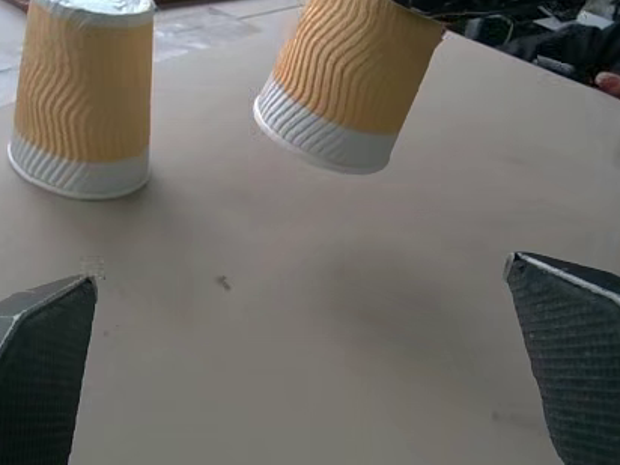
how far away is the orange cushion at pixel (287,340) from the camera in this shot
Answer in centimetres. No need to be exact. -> not in frame
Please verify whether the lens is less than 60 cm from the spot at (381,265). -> yep
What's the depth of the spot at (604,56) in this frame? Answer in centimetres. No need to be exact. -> 114 cm
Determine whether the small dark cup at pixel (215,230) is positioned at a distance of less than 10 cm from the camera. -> not found
